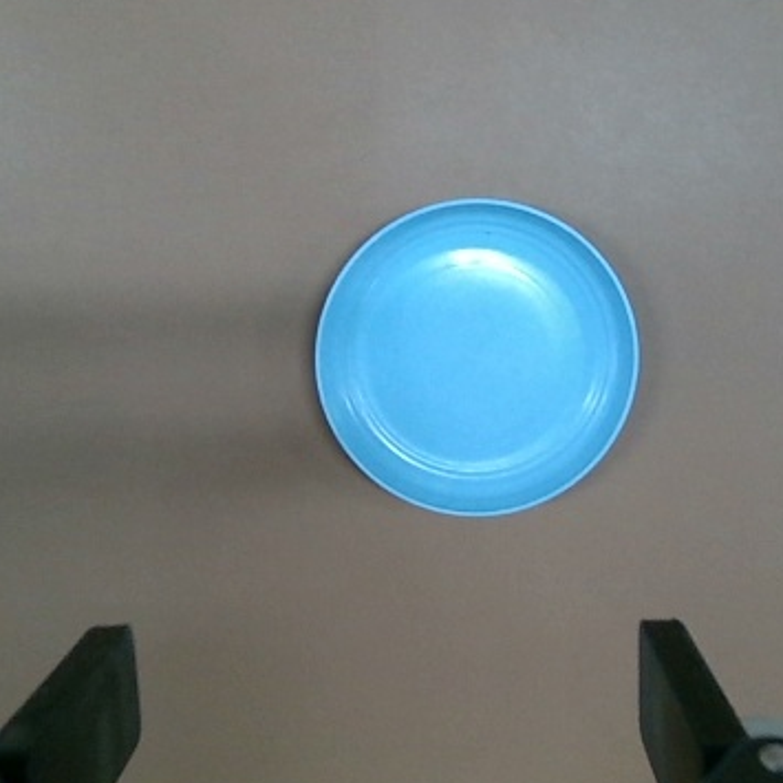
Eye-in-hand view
- TCP to the blue plate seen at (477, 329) along tool axis (meters): 0.375
- the blue plate offset from gripper (L/R) (meters): 0.034 right
